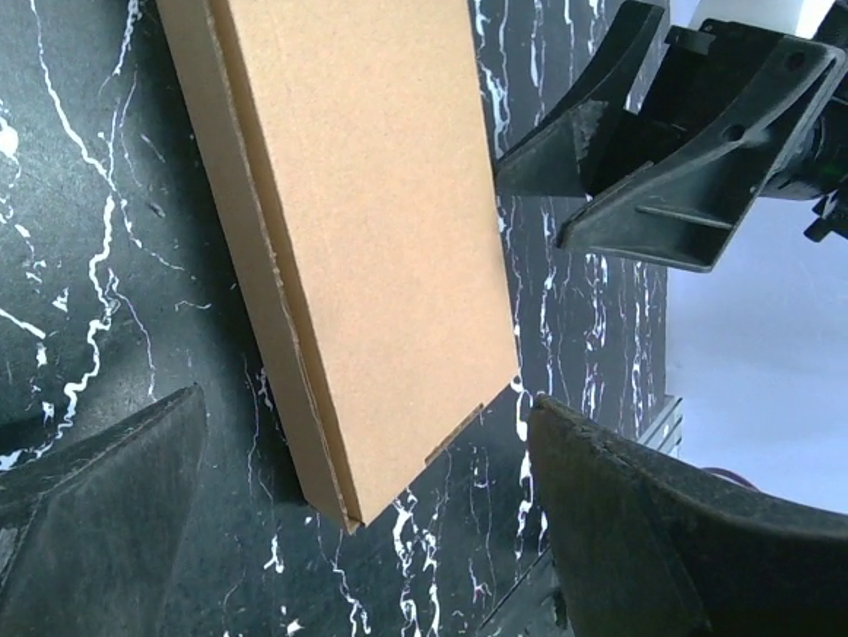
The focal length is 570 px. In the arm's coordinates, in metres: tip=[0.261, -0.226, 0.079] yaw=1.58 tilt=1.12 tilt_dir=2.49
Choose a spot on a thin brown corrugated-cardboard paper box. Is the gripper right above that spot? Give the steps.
Thin brown corrugated-cardboard paper box: at (330, 89)
Spot straight below the gripper: (208, 380)
Gap right in the image ~ 0.023 m
Gap up in the image ~ 0.093 m
Image right, in the arm's axes = (cos(yaw), sin(yaw)) = (cos(1.58), sin(1.58)) = (-0.009, 1.000)
Image up, in the arm's axes = (-sin(yaw), cos(yaw)) = (-1.000, -0.009)
Move = gap right * image right + gap up * image up = 0.023 * (-0.009, 1.000) + 0.093 * (-1.000, -0.009) = (-0.093, 0.022) m
Target = tip + move = (0.261, -0.226) + (-0.093, 0.022) = (0.168, -0.204) m
Length of the move = sqrt((-0.093)**2 + 0.022**2) = 0.096 m
Lined up (within 0.02 m)? 0.096 >= 0.02, so no
